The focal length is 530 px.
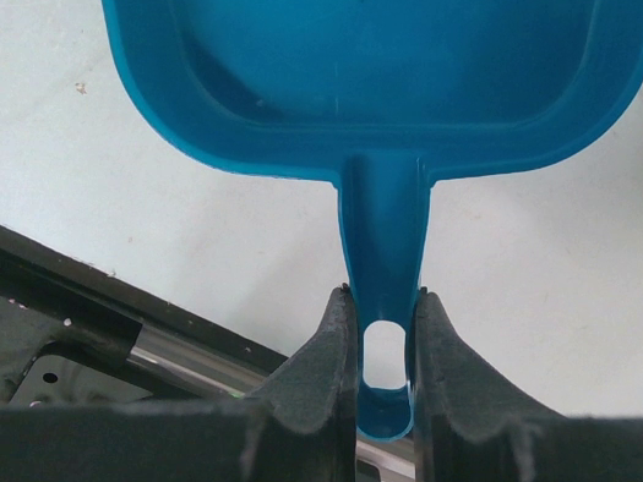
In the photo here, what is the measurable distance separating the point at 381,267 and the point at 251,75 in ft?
0.18

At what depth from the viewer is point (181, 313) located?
27.0 centimetres

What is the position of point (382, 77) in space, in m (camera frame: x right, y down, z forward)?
(0.015, -0.039, 0.126)

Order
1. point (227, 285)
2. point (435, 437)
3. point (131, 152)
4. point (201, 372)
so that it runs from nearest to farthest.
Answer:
1. point (435, 437)
2. point (131, 152)
3. point (227, 285)
4. point (201, 372)

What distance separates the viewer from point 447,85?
0.409 ft

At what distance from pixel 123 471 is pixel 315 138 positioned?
0.10m

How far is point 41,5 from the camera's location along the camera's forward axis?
202 millimetres

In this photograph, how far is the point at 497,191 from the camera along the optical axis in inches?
9.49

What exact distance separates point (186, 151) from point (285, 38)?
36mm

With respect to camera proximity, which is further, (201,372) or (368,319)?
(201,372)

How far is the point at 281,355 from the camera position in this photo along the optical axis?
0.938 ft

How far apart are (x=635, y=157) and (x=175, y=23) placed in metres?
0.21

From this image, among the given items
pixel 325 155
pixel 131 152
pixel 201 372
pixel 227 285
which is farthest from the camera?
pixel 201 372

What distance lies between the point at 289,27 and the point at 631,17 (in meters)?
0.08

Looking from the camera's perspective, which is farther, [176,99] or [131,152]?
[131,152]

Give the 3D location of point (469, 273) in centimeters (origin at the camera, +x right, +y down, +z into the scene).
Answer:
(7.6, 1.7, 26.2)

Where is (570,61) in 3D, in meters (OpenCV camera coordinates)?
(0.059, -0.043, 0.118)

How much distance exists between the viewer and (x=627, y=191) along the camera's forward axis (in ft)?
0.80

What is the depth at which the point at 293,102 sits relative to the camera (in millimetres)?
131

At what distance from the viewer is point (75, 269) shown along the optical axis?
0.26 metres

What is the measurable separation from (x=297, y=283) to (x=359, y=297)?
0.432 ft

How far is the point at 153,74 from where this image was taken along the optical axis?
4.80 inches

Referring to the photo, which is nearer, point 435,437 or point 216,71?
point 435,437
